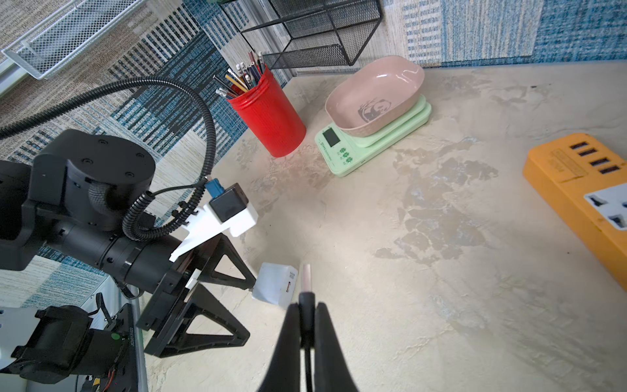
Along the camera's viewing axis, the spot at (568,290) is 18.8 centimetres out.
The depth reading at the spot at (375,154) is 37.0 centimetres.
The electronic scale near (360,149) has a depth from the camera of 37.4 centimetres.
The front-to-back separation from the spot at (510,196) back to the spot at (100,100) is 28.5 centimetres.
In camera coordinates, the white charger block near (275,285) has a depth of 31.4 centimetres.
